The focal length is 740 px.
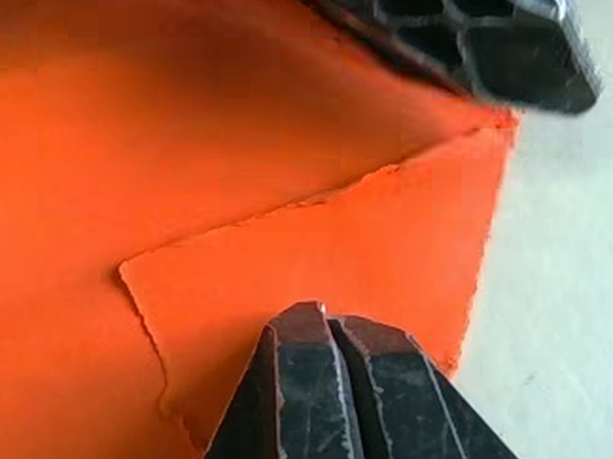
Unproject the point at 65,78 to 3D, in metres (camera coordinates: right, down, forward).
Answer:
(-0.040, -0.025, 0.122)

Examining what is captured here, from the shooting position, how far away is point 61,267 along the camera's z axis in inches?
4.17

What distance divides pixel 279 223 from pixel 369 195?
0.62 inches

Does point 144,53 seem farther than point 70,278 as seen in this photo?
Yes

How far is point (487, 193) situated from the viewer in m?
0.126

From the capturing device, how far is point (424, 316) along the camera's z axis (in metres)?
0.111

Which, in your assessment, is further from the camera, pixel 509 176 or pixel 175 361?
pixel 509 176

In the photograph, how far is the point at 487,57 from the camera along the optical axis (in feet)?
0.372

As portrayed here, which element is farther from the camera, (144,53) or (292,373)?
(144,53)

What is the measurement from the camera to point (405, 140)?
12.6 centimetres

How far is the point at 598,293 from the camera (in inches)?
4.79

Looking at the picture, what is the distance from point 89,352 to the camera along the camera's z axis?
100mm

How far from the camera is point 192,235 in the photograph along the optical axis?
11.2 cm

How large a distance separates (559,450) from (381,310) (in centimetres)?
3.2

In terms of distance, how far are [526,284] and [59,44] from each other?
88 millimetres

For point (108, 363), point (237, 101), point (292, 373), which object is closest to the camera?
point (292, 373)

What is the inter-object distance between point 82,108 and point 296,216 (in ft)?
0.129

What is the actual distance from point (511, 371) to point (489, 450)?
46 millimetres

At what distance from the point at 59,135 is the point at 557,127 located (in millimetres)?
90

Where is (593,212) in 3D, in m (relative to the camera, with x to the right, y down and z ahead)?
(0.050, -0.003, 0.131)

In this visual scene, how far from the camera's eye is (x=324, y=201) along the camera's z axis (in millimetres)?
118

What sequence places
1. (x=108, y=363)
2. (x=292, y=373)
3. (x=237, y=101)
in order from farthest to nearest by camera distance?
(x=237, y=101)
(x=108, y=363)
(x=292, y=373)

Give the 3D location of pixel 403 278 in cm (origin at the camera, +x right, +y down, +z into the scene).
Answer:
(1.5, 0.8, 11.3)
